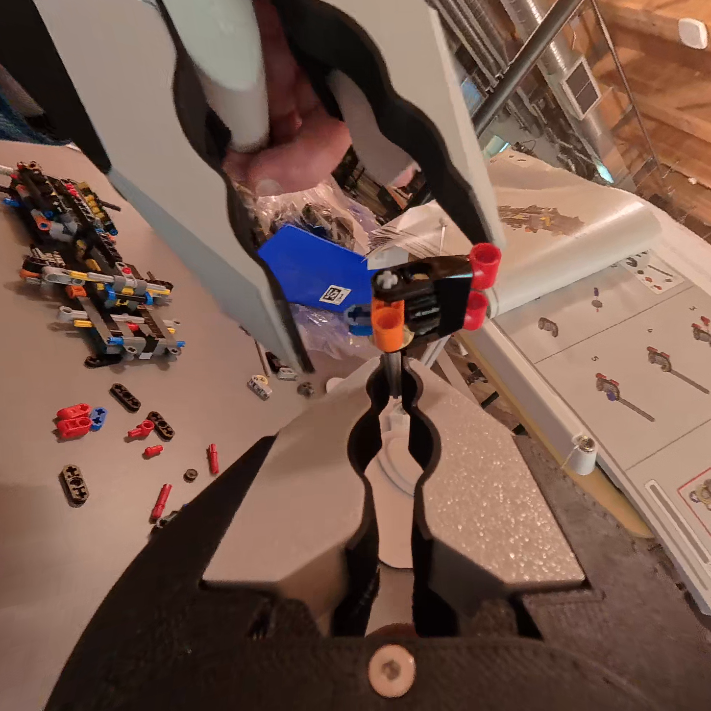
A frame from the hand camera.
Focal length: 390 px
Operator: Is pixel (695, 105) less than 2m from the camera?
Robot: no
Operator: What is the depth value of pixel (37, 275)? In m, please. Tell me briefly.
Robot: Its depth is about 0.314m.
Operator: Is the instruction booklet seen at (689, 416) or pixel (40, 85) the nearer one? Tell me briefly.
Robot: Pretty sure it's pixel (40, 85).
